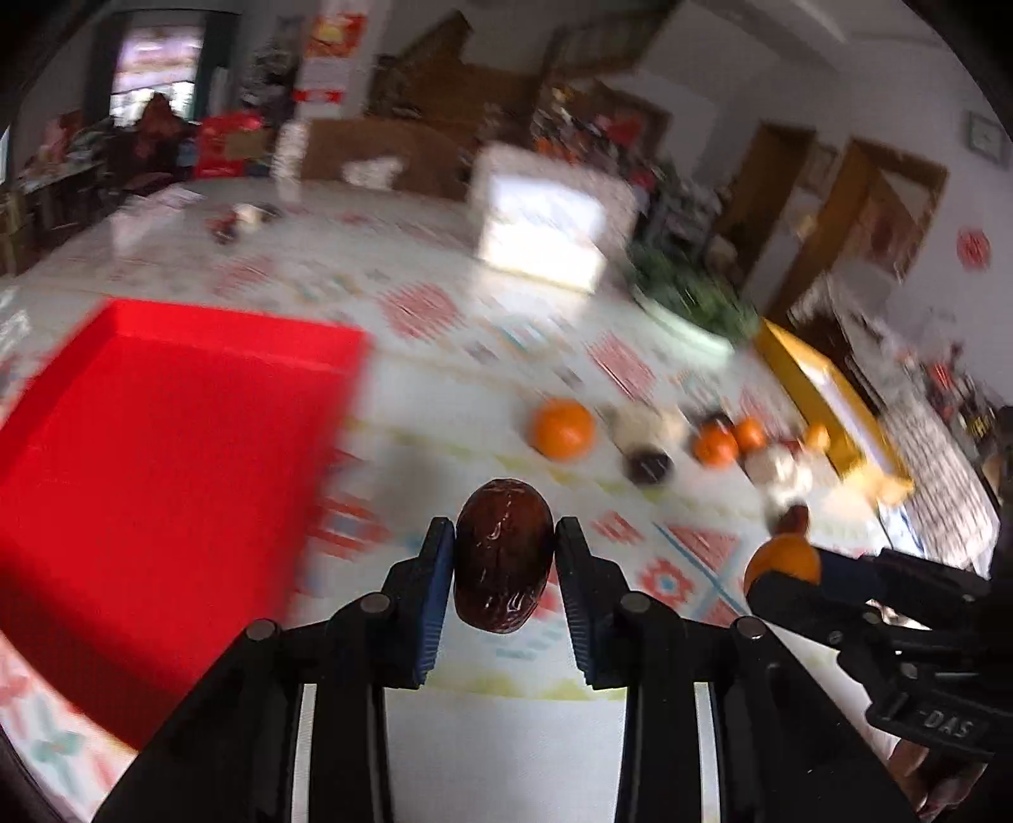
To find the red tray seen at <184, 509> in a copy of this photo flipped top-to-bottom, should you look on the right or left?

left

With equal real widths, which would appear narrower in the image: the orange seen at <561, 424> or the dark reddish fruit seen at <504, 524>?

the orange

